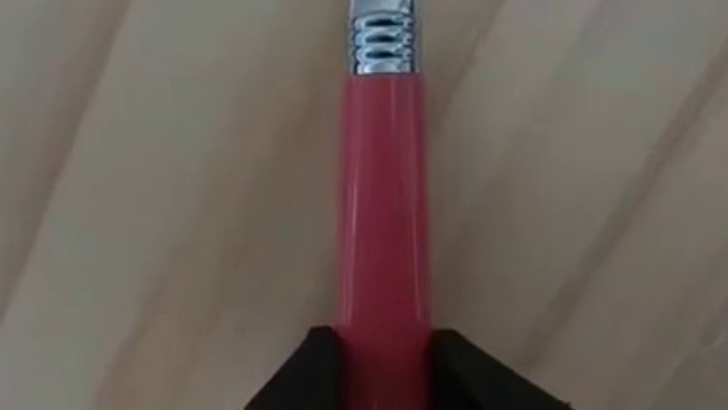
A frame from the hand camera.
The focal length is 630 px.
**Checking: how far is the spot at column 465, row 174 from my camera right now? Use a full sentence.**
In camera coordinates, the spot at column 465, row 174 has a depth of 100 mm.

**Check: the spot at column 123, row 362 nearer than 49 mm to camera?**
no

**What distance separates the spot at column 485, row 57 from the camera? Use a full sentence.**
From where the picture was taken, the spot at column 485, row 57 is about 98 mm away.

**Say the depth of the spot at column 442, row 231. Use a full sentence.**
The range from the camera to the spot at column 442, row 231 is 101 mm.

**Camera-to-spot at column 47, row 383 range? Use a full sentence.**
The spot at column 47, row 383 lies at roughly 104 mm from the camera.

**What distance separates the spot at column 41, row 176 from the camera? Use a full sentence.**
The camera depth at the spot at column 41, row 176 is 100 mm.

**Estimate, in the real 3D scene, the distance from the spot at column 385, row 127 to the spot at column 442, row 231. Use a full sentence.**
Taking depth into account, the spot at column 385, row 127 and the spot at column 442, row 231 are 19 mm apart.

